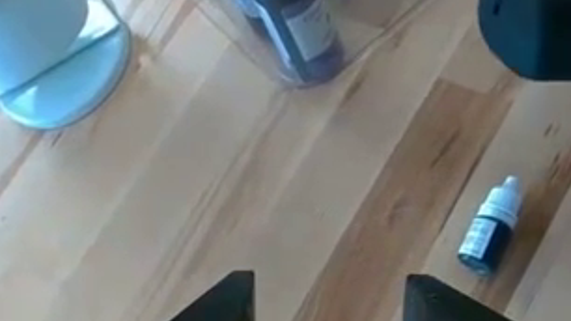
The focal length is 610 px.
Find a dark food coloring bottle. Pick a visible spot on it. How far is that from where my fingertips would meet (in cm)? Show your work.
Where the fingertips would meet: pixel (340, 304), depth ≈ 11.0 cm
Dark food coloring bottle: pixel (489, 234), depth ≈ 28.3 cm
Ahead = object depth - fingertip depth = 28.3 - 11.0 = 17.3 cm
Right of the fingertips ≈ 8.6 cm
Down from the fingertips ≈ -0.2 cm
Straight-line distance = √(ahead² + right² + down²) = √(17.3² + 8.6² + (-0.2)²) = 19.3 cm
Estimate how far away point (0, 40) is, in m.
0.339
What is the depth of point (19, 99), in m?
0.416
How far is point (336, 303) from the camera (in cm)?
31.0
